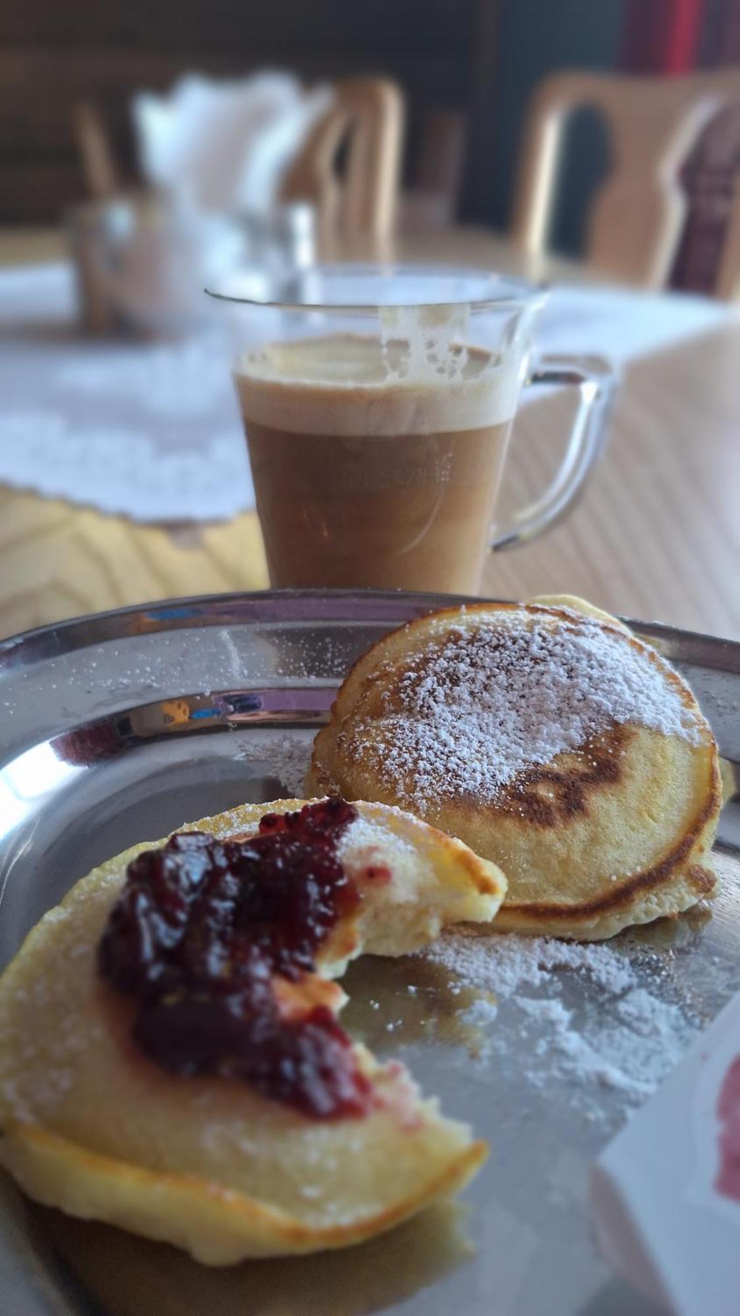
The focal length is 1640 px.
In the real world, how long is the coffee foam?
That's around 0.076 m.
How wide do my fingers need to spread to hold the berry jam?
About 0.049 m, judging by the image.
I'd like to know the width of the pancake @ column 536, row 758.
About 0.091 m, judging by the image.
